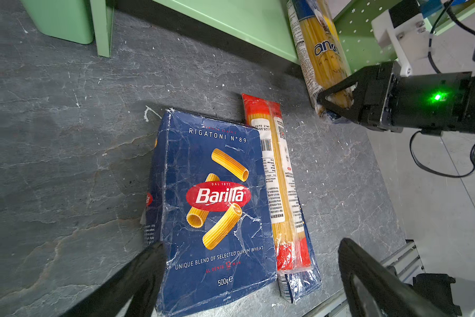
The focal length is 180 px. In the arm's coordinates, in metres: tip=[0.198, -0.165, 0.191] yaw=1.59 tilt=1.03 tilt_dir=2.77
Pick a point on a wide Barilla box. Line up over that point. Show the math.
Wide Barilla box: at (208, 218)
Going straight down, the gripper lands at: (190, 248)
Error right in the image ~ 0.018 m
Error up in the image ~ 0.029 m
Image right, in the arm's axes = (cos(yaw), sin(yaw)) = (cos(1.59), sin(1.59)) = (-0.019, 1.000)
Image up, in the arm's axes = (-sin(yaw), cos(yaw)) = (-1.000, -0.019)
Move = error right * image right + error up * image up = 0.018 * (-0.019, 1.000) + 0.029 * (-1.000, -0.019) = (-0.029, 0.017) m
New position = tip + move = (0.198, -0.165) + (-0.029, 0.017) = (0.169, -0.148) m
Length of the move = sqrt((-0.029)**2 + 0.017**2) = 0.034 m
Already lined up (within 0.02 m)? 0.034 >= 0.02, so no
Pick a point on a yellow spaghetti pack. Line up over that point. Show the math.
Yellow spaghetti pack: at (321, 54)
Going straight down, the gripper lands at: (190, 248)
Error right in the image ~ 0.148 m
Error up in the image ~ 0.264 m
Image right, in the arm's axes = (cos(yaw), sin(yaw)) = (cos(1.59), sin(1.59)) = (-0.019, 1.000)
Image up, in the arm's axes = (-sin(yaw), cos(yaw)) = (-1.000, -0.019)
Move = error right * image right + error up * image up = 0.148 * (-0.019, 1.000) + 0.264 * (-1.000, -0.019) = (-0.267, 0.143) m
New position = tip + move = (0.198, -0.165) + (-0.267, 0.143) = (-0.069, -0.022) m
Length of the move = sqrt((-0.267)**2 + 0.143**2) = 0.303 m
Already lined up (within 0.02 m)? 0.303 >= 0.02, so no
